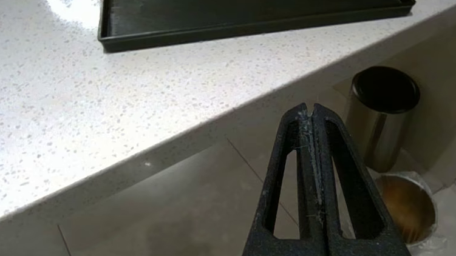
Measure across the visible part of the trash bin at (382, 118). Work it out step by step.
Real size ≈ 19.1 cm
Edges: (347, 105), (406, 127)
Size in the image = √((406 - 347)² + (127 - 105)²) = 63 px
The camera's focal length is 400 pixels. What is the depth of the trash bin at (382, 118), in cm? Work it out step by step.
Distance from the camera = focal length × real size / size in the image = 400 × 19.1 / 63 = 121.3 cm
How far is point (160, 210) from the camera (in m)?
1.247
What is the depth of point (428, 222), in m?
0.946
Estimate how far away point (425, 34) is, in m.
0.496
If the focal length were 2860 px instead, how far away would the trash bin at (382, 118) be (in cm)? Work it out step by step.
Distance from the camera = focal length × real size / size in the image = 2860 × 19.1 / 63 = 867.1 cm
